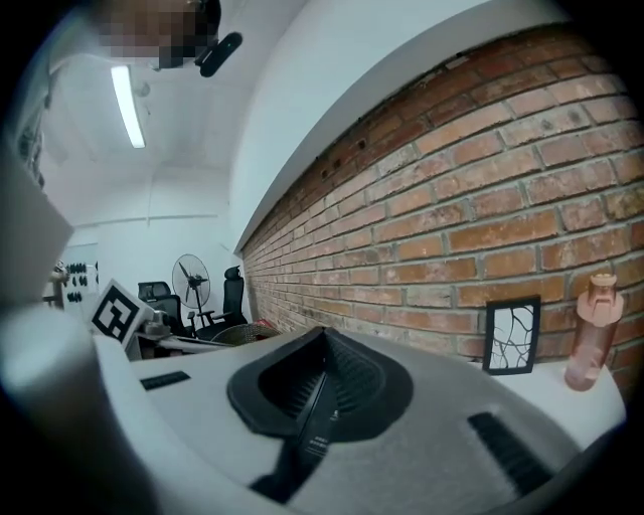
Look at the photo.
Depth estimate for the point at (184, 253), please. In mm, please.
I'd say 1931 mm.
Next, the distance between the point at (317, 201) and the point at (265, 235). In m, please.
0.763 m
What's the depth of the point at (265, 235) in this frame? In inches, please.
It's about 47.9 in away.
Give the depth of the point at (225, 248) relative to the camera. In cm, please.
It's 233.9 cm away.
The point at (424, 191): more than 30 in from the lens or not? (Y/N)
N
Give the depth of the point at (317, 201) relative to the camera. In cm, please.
61.9 cm from the camera.
